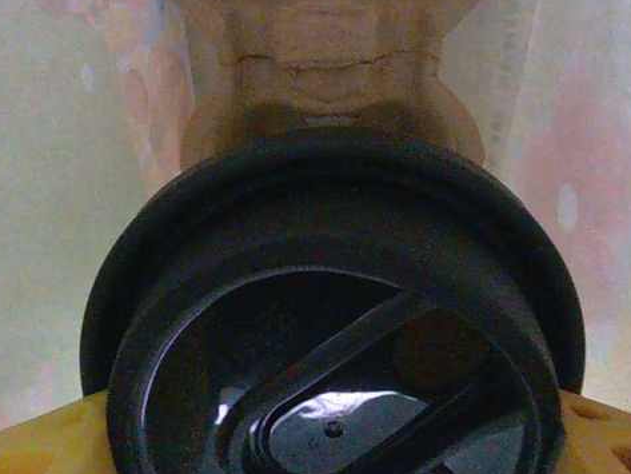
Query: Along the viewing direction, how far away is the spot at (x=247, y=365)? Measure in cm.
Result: 8.1 cm
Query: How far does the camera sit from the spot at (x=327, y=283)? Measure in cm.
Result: 7.6 cm
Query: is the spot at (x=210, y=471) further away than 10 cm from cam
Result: No
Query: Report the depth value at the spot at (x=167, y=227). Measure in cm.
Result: 8.5 cm
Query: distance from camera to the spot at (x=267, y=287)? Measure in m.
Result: 0.076 m
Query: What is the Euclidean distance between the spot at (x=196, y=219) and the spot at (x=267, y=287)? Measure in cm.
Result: 1.8 cm
